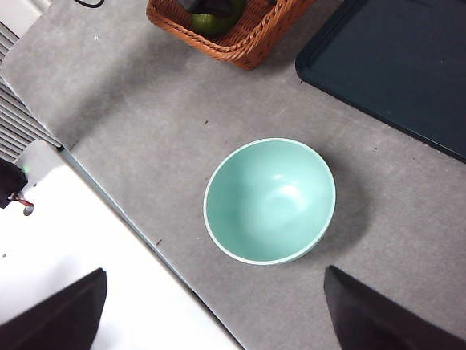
Q1. Which sideways direction is away from the dark tray at 388,56 for the gripper, left or right?
A1. left

Q2. Which way, left or right, should the dark tray at 388,56 be dragged across the image to reach the teal bowl at 270,194?
A2. left

Q3. Relative to the dark tray at 388,56, tell me if the brown wicker basket at 263,23 is right or left in the image.
A3. left

Q4. Does the gripper undershoot the dark tray at 388,56 with its fingertips when it advances 24 cm in its pointing direction? Write 1 for yes and 0 for no.
A4. 1

Q5. Advancing 20 cm: do the gripper fingertips pass the teal bowl at 270,194? Write 1 for yes and 0 for no.
A5. 0

